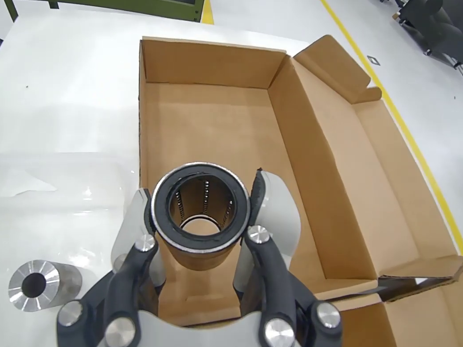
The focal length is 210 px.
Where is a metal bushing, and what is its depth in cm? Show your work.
Pixel: (37, 284)
Opposite edges: (45, 260), (45, 308)
Apparent size = 308 - 260 = 48 px
Real size ≈ 3.5 cm
Distance from the camera = focal length · real size / apparent size = 210 · 3.5 / 48 = 15.3 cm
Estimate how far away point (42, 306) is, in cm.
15.0
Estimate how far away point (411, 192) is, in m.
0.323
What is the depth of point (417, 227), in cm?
30.5
